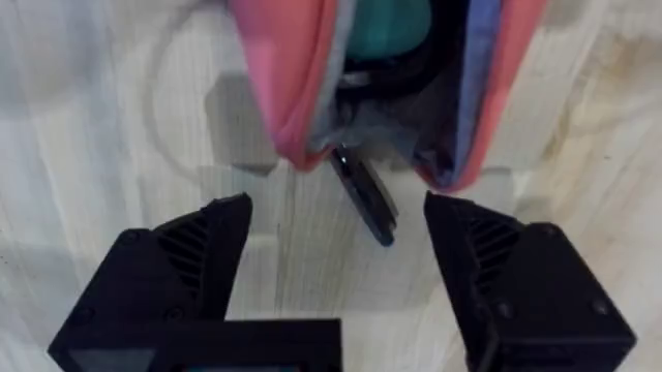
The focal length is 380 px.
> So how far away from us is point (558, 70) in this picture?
Point (558, 70) sits about 0.183 meters away.
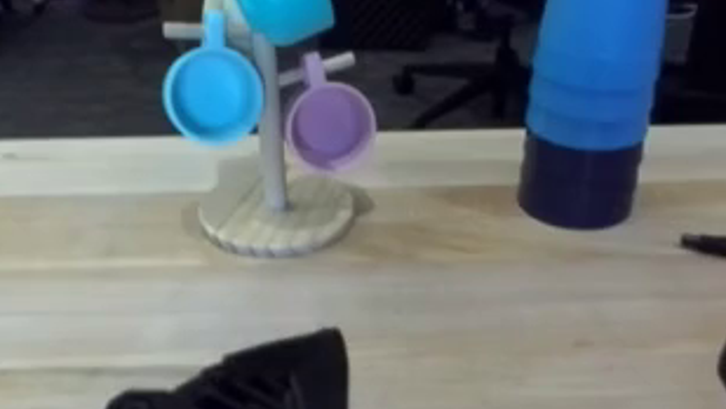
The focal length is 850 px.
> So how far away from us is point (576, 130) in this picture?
Point (576, 130) sits about 0.521 meters away.
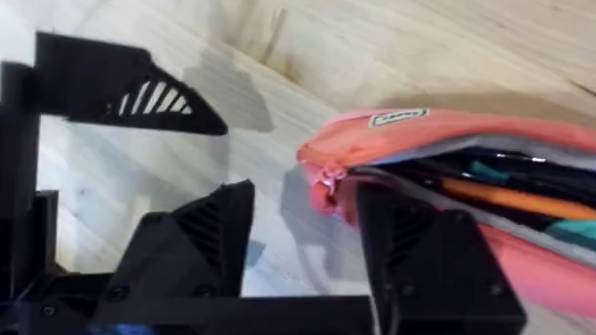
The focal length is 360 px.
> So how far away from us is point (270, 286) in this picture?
Point (270, 286) sits about 0.309 meters away.
